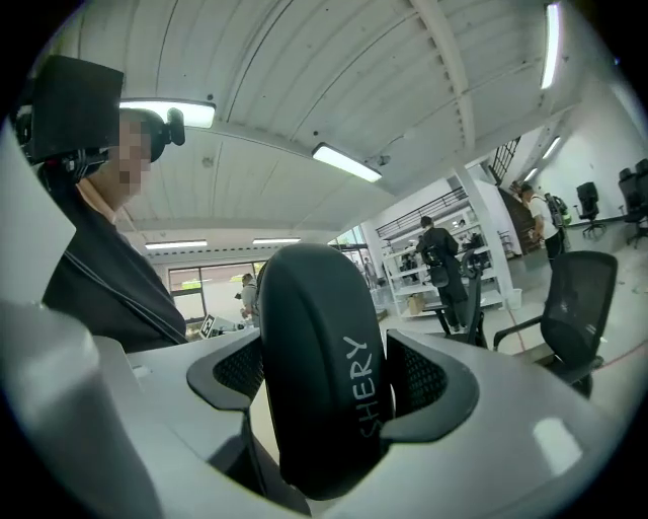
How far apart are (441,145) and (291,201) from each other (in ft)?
9.844

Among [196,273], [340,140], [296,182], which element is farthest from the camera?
[196,273]

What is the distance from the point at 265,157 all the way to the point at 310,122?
705 mm

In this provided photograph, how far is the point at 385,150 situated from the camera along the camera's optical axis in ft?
6.549

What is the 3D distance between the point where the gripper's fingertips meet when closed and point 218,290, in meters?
5.149

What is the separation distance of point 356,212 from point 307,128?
2.829m

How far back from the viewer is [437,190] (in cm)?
628.4

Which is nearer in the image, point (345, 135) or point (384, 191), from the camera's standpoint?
point (345, 135)

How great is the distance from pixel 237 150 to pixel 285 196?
1228mm

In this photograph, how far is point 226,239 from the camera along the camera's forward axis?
3.505 metres

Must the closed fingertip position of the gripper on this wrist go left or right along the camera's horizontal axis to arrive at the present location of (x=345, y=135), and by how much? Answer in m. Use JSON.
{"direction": "right", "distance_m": 0.265}

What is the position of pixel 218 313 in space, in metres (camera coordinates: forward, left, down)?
(3.790, 3.149, 1.693)

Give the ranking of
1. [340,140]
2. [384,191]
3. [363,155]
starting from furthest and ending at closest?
[384,191], [363,155], [340,140]

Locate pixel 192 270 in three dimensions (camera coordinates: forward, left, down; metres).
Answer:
(3.676, 3.924, 0.415)

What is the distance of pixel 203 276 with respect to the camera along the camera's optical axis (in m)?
3.826

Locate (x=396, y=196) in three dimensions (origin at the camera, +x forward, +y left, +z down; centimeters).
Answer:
(322.1, -164.5, -139.1)

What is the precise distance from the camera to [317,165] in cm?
206.4

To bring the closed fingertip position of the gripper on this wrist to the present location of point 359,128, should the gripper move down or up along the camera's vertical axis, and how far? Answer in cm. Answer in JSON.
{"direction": "up", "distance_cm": 164.6}

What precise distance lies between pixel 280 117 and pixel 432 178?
10.065 ft

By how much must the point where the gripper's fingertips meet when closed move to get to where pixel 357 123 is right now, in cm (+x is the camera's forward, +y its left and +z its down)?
(136.3, -39.7, -165.0)

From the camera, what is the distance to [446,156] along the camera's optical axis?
7.428ft

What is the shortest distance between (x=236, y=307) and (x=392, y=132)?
18.126 feet

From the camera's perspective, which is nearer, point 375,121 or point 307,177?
point 375,121

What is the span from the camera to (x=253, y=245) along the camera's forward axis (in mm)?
4572

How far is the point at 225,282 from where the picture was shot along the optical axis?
4199mm

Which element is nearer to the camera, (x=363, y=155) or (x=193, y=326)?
(x=363, y=155)

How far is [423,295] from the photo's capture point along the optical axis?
117.78 inches
